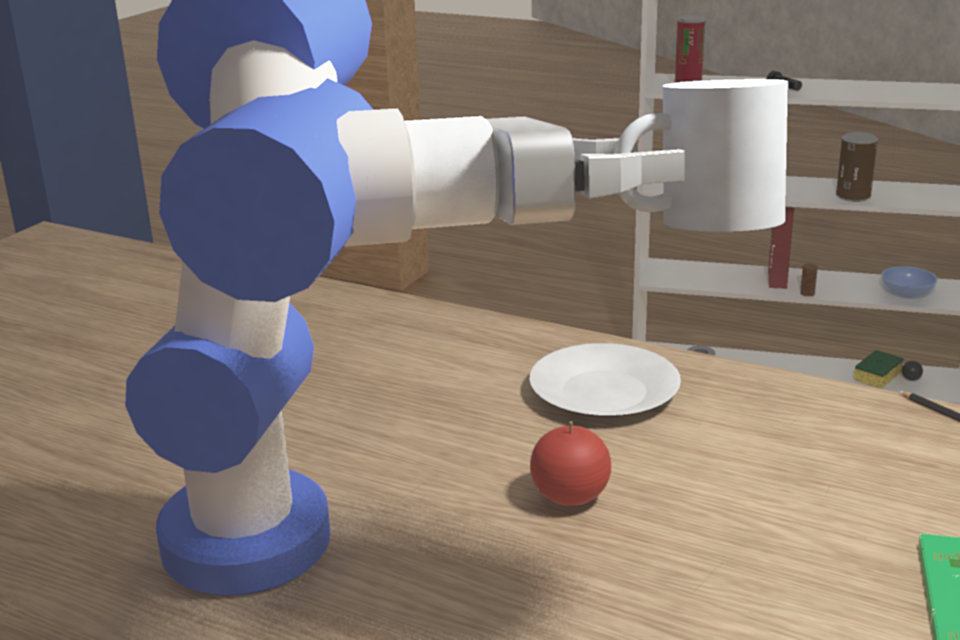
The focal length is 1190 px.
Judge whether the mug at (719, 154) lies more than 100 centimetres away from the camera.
no
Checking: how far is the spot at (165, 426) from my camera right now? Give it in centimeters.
84.8 centimetres
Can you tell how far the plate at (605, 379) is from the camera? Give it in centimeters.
117.4 centimetres
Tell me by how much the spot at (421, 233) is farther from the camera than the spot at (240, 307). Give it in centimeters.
222.2 centimetres
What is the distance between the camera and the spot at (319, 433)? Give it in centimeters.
110.5 centimetres
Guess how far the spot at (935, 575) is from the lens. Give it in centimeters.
87.5 centimetres
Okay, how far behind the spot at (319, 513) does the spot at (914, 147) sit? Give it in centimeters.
300.4 centimetres
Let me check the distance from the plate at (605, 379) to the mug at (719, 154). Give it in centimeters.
48.8 centimetres
